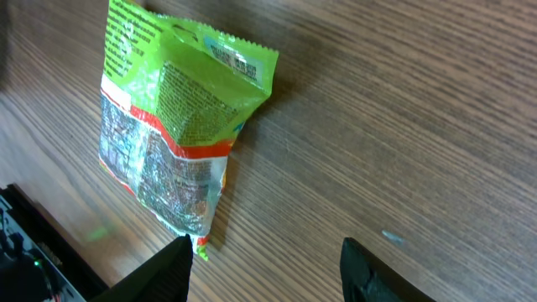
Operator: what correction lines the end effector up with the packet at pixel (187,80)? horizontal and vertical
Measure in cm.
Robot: left by 4.5, up by 4.3
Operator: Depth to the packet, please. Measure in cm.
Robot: 15.5
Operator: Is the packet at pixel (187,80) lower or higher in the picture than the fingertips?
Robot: higher
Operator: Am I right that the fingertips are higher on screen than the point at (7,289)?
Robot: yes
